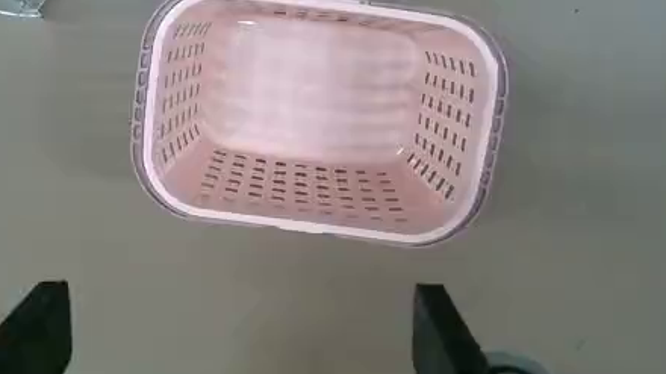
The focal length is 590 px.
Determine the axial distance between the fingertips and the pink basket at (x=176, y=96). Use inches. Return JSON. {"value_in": 15.4}
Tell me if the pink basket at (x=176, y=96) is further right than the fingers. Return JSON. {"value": false}
